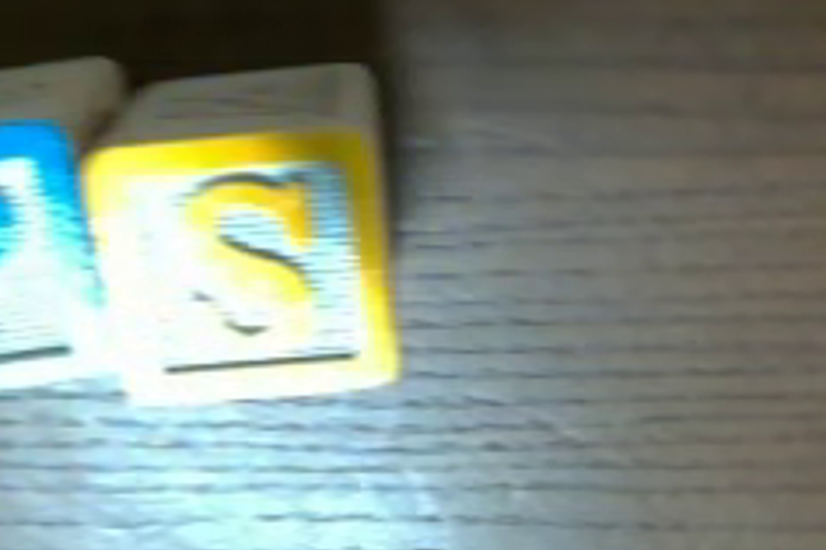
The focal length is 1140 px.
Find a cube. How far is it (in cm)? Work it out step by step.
Position in the image: (232, 169)
Endpoints: (99, 251), (384, 223)
Size in the image = sqrt((384 - 99)^2 + (251 - 223)^2) = 286 px
Physical size: about 3.0 cm
Depth = focal length * physical size / size in the image = 1140 * 3.0 / 286 = 12.0 cm
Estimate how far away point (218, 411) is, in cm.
16.1
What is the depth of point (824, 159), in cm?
14.6
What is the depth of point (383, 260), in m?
0.121
